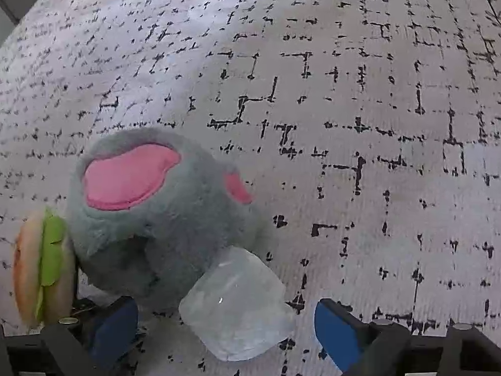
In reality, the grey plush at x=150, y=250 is 79 millimetres wide.
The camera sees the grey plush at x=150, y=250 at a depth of 156 millimetres.
